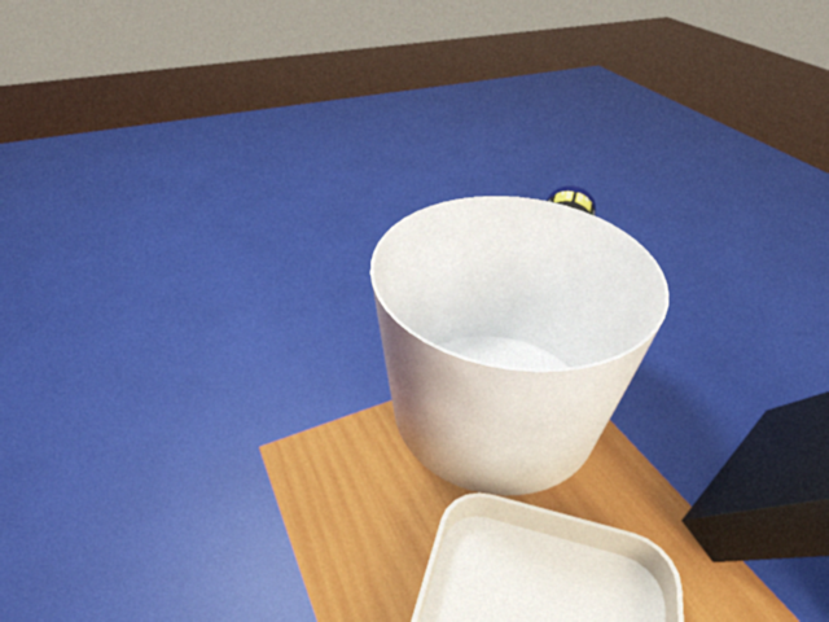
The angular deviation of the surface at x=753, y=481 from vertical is 31 degrees.
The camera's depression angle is 40 degrees.
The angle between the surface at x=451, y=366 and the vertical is 5 degrees.
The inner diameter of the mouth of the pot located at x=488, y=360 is 202 mm.
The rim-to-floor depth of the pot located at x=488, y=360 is 144 mm.
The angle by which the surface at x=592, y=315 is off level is 84 degrees.
